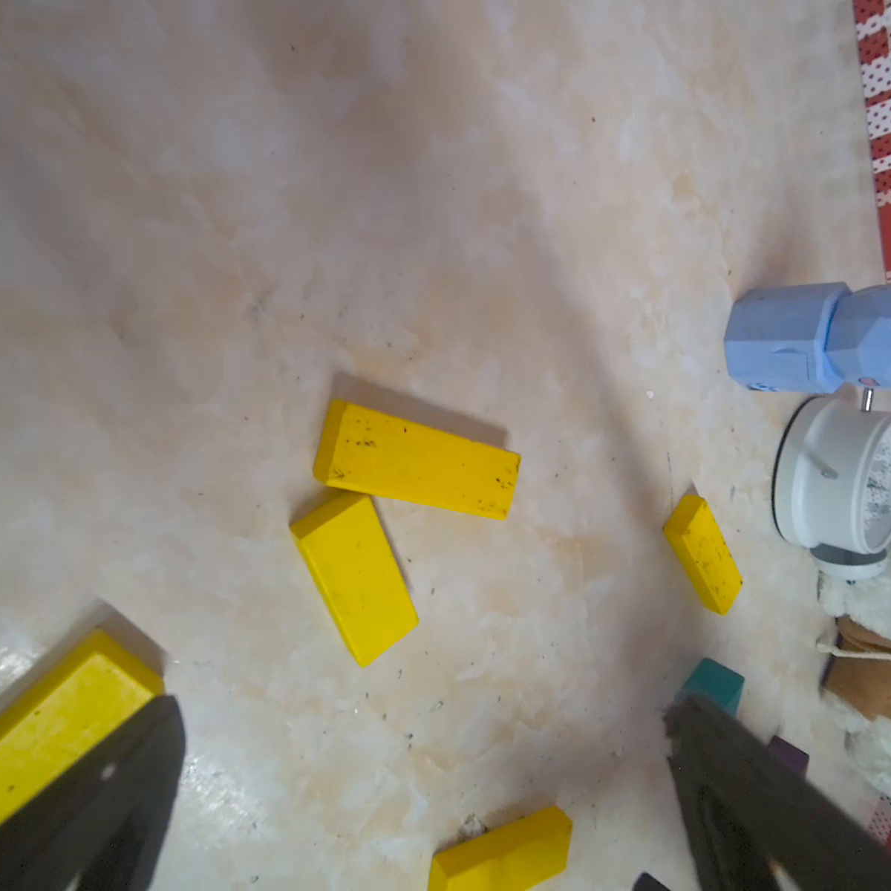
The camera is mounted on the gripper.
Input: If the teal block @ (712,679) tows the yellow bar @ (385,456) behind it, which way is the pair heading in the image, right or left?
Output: right
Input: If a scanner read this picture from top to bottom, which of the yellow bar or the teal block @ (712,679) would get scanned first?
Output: the yellow bar
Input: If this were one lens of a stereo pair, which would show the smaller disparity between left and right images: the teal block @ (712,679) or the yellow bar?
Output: the teal block
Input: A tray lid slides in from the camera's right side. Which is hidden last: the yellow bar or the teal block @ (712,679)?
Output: the yellow bar
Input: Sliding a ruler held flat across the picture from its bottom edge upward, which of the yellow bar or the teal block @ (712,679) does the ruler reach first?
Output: the teal block
